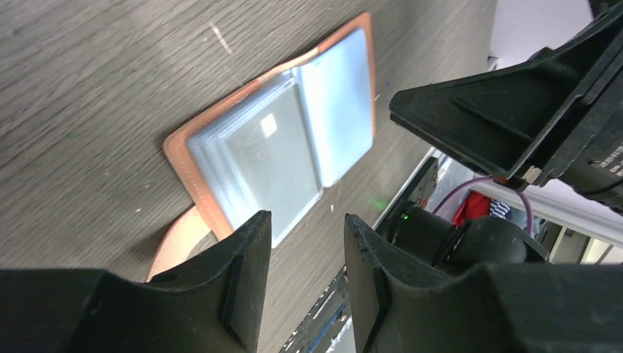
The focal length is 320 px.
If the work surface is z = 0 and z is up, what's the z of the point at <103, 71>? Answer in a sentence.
It's 0.0 cm up.

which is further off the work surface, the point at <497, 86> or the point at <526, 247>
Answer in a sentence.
It's the point at <526, 247>.

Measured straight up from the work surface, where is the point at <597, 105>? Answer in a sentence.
Its height is 13.5 cm.

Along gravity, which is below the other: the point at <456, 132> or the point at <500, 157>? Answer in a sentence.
The point at <456, 132> is lower.

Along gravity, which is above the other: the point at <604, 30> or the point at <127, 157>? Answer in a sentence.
It's the point at <604, 30>.

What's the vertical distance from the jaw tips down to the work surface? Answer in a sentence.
The drop is 5.2 cm.

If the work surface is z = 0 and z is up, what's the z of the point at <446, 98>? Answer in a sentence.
It's 6.8 cm up.

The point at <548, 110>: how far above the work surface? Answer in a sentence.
It's 11.7 cm up.

